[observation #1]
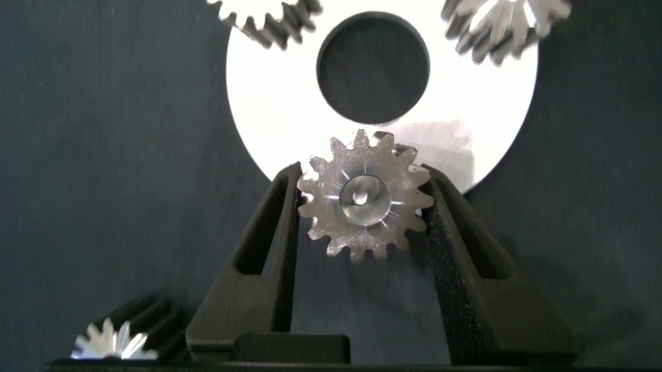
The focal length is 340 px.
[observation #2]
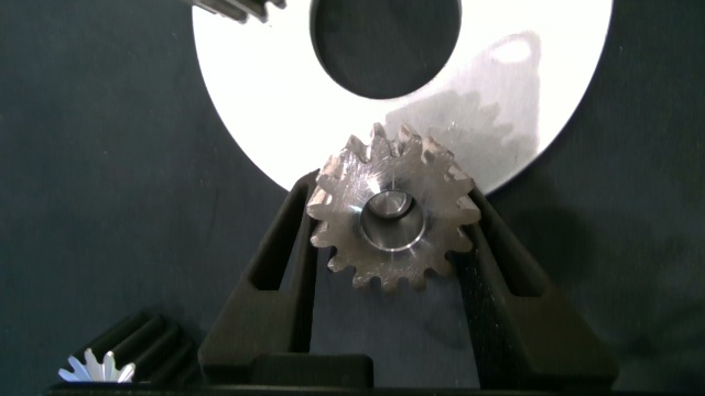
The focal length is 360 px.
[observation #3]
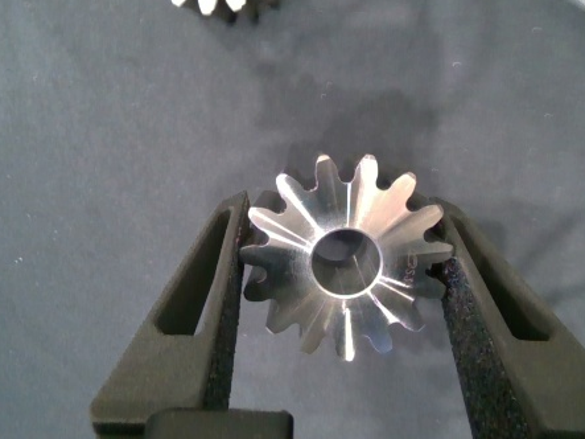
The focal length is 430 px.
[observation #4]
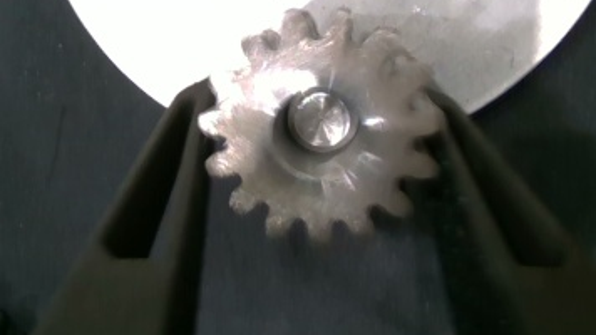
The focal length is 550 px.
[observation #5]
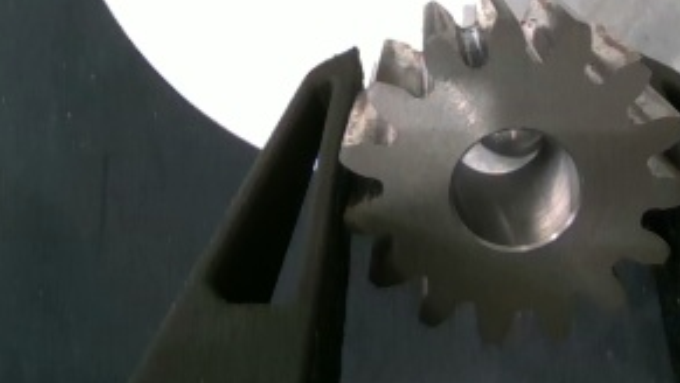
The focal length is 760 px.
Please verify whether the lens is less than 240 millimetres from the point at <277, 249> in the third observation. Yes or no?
yes

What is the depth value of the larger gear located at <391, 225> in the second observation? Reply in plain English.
The range from the camera to the larger gear located at <391, 225> in the second observation is 103 millimetres.

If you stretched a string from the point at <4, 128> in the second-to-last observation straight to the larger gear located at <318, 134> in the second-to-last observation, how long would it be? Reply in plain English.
As the crow flies, the point at <4, 128> in the second-to-last observation to the larger gear located at <318, 134> in the second-to-last observation is 102 millimetres.

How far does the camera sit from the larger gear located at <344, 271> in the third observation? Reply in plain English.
The camera sees the larger gear located at <344, 271> in the third observation at a depth of 116 millimetres.

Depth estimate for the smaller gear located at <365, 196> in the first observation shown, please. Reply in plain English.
The camera sees the smaller gear located at <365, 196> in the first observation shown at a depth of 103 millimetres.

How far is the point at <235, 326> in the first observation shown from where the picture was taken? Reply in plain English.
Relative to the camera, the point at <235, 326> in the first observation shown sits at a depth of 66 millimetres.

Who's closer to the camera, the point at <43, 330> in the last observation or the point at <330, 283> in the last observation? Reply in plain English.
For the point at <43, 330> in the last observation versus the point at <330, 283> in the last observation, closer to the camera is the point at <330, 283> in the last observation.

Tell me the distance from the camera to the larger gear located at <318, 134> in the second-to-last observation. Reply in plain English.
The larger gear located at <318, 134> in the second-to-last observation appears at a camera distance of 104 millimetres.

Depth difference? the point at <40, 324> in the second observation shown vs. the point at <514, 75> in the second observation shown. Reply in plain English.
Behind the point at <514, 75> in the second observation shown, at a greater camera distance, sits the point at <40, 324> in the second observation shown, by 69 millimetres.

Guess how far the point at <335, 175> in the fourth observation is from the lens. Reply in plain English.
The point at <335, 175> in the fourth observation appears at a camera distance of 102 millimetres.

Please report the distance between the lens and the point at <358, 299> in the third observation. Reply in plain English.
The point at <358, 299> in the third observation is at a depth of 102 millimetres.

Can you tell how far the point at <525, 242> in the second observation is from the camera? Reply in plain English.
The point at <525, 242> in the second observation sits 135 millimetres from the camera.

